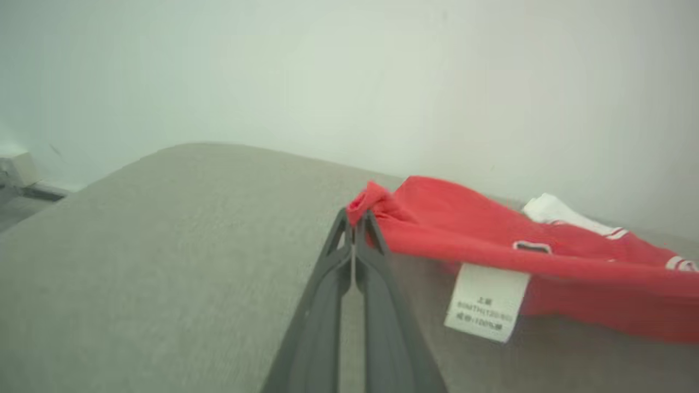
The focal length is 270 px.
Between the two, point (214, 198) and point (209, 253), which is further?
point (214, 198)

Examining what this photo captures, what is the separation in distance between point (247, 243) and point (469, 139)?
48.5cm

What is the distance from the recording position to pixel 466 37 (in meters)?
0.453

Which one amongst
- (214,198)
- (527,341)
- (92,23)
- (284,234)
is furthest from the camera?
(92,23)

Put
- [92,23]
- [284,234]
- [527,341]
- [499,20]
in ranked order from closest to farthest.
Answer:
[527,341] < [284,234] < [499,20] < [92,23]

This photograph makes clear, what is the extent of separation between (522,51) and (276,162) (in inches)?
18.37

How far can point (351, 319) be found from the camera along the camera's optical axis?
195mm

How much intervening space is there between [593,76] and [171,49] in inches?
31.66

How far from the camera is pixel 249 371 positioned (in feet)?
0.525

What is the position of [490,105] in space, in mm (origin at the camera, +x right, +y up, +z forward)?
(270, 199, 502)

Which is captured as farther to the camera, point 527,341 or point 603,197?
point 603,197

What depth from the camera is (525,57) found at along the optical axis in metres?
0.454

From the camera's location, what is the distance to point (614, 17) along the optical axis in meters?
0.400

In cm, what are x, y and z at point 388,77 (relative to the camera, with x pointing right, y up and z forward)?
(7.4, 25.2, 50.2)

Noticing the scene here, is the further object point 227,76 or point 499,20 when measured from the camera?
point 227,76

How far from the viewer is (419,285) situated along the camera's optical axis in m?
0.231

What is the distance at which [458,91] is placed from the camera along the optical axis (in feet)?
1.633

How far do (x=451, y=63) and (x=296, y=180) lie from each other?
1.199 feet

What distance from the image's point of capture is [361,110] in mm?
538

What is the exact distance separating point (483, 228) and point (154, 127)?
705 mm

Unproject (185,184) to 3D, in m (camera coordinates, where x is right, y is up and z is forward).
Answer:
(-0.198, 0.030, 0.314)

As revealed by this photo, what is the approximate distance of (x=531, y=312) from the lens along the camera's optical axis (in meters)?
0.218

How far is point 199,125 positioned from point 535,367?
0.691 meters
